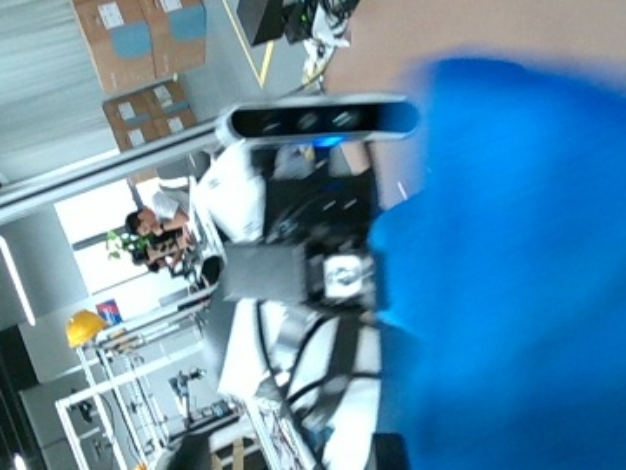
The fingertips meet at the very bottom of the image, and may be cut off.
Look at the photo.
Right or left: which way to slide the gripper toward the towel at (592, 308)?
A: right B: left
A
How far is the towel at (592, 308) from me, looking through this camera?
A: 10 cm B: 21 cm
B
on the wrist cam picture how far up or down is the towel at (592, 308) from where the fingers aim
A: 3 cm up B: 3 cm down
A
